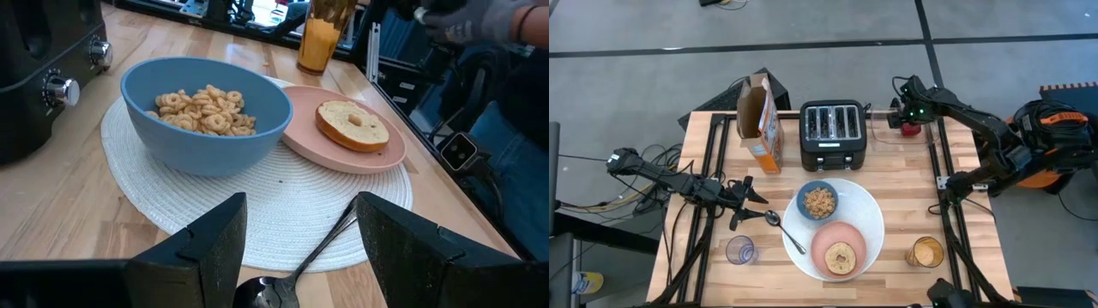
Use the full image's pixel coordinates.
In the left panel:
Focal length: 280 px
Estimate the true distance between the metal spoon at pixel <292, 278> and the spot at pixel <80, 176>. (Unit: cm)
19.6cm.
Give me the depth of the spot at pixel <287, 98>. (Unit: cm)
28.7cm.
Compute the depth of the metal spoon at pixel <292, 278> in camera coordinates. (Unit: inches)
8.1in.
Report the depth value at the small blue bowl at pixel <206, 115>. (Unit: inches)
10.9in.
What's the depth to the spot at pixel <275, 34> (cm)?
67.6cm.
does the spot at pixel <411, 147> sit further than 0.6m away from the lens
Nope.
